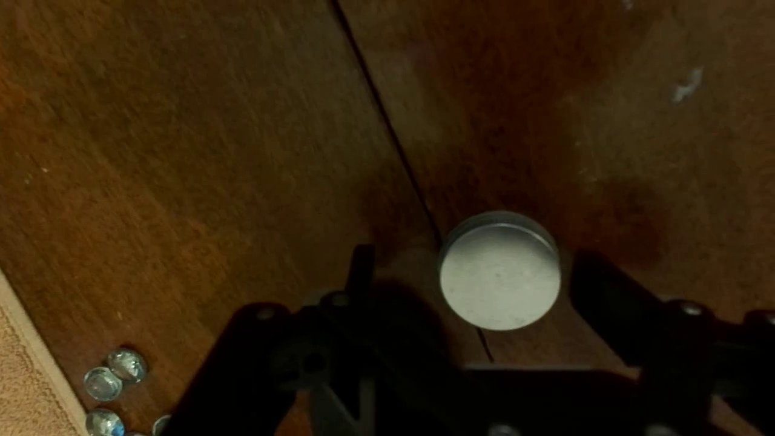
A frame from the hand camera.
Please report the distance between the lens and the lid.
About 15.5 cm.
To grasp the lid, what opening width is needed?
About 4.1 cm.
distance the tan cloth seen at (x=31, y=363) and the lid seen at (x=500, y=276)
About 23.3 cm.
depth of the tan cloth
About 22.2 cm.
